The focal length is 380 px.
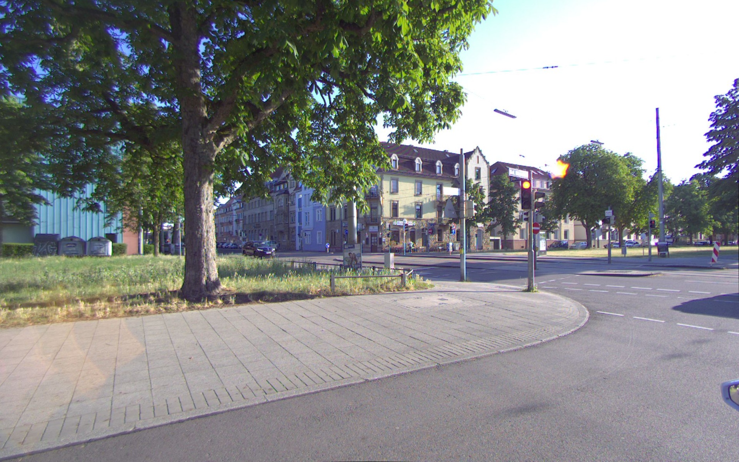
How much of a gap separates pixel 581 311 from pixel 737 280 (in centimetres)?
897

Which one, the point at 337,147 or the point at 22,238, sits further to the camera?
the point at 22,238

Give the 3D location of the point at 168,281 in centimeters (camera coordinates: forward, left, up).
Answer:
(947, 508, -114)

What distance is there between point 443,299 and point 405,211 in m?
50.0

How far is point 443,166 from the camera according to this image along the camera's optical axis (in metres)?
63.6

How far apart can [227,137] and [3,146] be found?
18.3 ft

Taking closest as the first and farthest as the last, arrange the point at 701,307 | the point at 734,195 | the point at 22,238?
the point at 701,307, the point at 734,195, the point at 22,238

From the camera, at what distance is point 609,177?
55.1 m

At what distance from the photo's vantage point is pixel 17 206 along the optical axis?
2414 centimetres

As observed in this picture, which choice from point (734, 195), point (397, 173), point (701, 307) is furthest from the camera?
point (397, 173)

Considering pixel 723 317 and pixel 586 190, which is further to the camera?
pixel 586 190

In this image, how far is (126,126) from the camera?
33.7 ft

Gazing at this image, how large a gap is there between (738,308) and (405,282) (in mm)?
7185

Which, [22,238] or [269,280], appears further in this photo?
[22,238]

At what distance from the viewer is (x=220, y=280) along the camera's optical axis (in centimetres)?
991

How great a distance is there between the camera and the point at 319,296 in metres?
8.28

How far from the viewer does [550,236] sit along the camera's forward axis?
254 ft

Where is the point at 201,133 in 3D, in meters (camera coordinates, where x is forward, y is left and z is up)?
(7.60, 3.44, 1.94)

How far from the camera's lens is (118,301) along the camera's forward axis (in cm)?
676

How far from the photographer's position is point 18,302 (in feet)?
21.8

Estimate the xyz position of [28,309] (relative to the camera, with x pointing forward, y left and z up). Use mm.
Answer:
(6295, 5706, -1202)

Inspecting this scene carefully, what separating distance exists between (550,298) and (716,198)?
105ft

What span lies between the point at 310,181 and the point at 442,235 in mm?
51576
